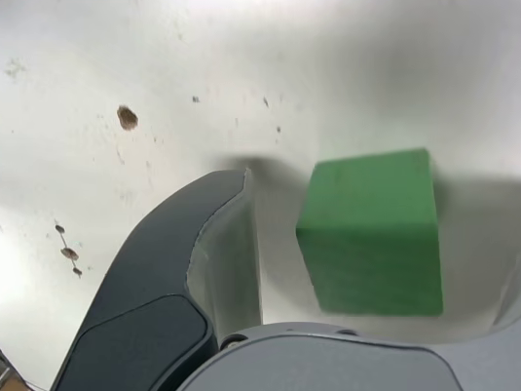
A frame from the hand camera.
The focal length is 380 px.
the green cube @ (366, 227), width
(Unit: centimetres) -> 3.9cm
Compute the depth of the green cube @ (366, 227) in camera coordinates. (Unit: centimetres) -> 10.8cm
